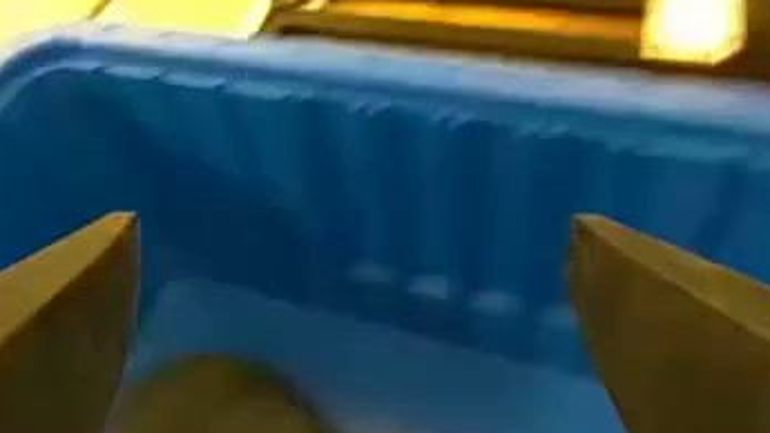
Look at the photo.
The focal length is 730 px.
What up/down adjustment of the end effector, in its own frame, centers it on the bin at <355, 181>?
down by 8.1 cm

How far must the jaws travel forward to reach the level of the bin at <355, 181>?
roughly 19.7 cm

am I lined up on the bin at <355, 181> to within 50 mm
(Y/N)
N

